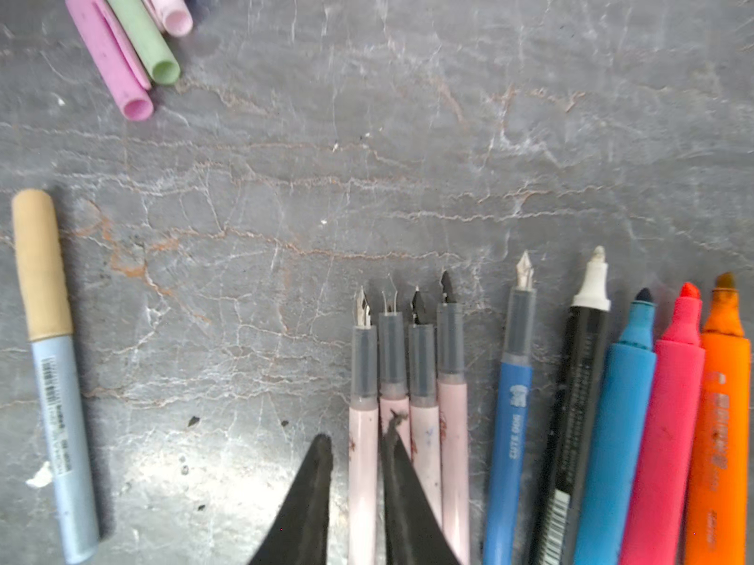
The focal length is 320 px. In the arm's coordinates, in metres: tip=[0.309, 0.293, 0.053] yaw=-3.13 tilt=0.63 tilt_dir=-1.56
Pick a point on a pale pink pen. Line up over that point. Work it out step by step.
Pale pink pen: at (363, 420)
Going straight down, the gripper lands at: (353, 425)
Gap right in the picture: about 0.004 m
Gap up in the picture: about 0.002 m
Picture right, in the arm's axes = (cos(yaw), sin(yaw)) = (cos(-3.13), sin(-3.13)) = (-1.000, -0.012)
Picture up, in the arm's axes = (-sin(yaw), cos(yaw)) = (0.012, -1.000)
Move = gap right * picture right + gap up * picture up = 0.004 * (-1.000, -0.012) + 0.002 * (0.012, -1.000) = (-0.004, -0.002) m
New position = tip + move = (0.309, 0.293) + (-0.004, -0.002) = (0.305, 0.291) m
Distance to move = sqrt((-0.004)^2 + (-0.002)^2) = 0.004 m
Already lined up (within 0.02 m)? 0.004 < 0.02, so yes
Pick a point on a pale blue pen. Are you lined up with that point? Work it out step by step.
Pale blue pen: at (54, 391)
Going straight down, the gripper lands at: (353, 425)
Gap right in the picture: about -0.116 m
Gap up in the picture: about 0.011 m
Picture right, in the arm's axes = (cos(yaw), sin(yaw)) = (cos(-3.13), sin(-3.13)) = (-1.000, -0.012)
Picture up, in the arm's axes = (-sin(yaw), cos(yaw)) = (0.012, -1.000)
Move = gap right * picture right + gap up * picture up = -0.116 * (-1.000, -0.012) + 0.011 * (0.012, -1.000) = (0.116, -0.010) m
New position = tip + move = (0.309, 0.293) + (0.116, -0.010) = (0.425, 0.283) m
Distance to move = sqrt(0.116^2 + (-0.010)^2) = 0.116 m
Lined up (within 0.02 m)? 0.116 >= 0.02, so no
